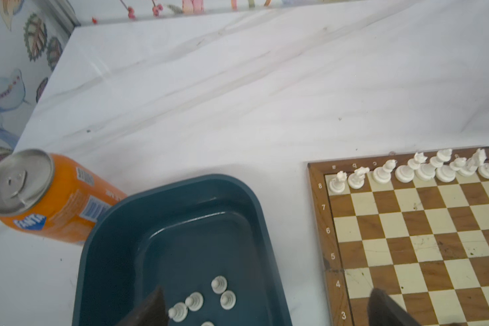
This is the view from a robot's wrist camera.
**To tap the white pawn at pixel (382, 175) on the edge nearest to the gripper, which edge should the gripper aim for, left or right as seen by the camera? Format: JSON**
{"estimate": "left"}

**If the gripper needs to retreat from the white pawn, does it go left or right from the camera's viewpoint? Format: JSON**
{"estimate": "left"}

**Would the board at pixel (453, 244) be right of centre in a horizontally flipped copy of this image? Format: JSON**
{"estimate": "no"}

